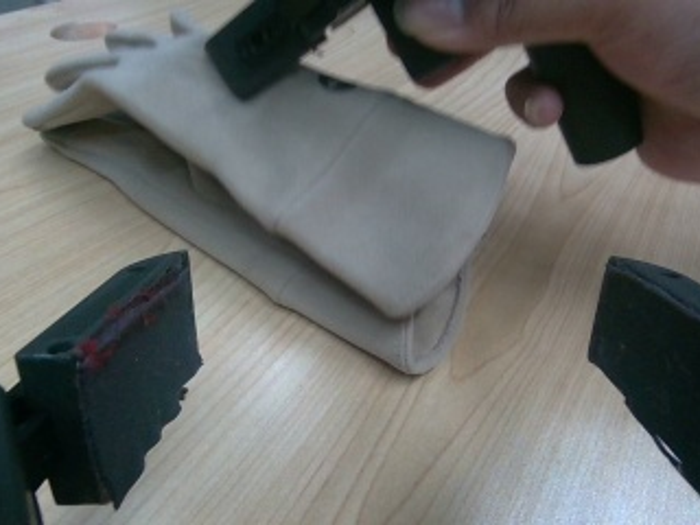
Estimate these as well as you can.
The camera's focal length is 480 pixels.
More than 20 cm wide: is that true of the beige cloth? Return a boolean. False
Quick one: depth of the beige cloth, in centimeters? About 17.0 cm.
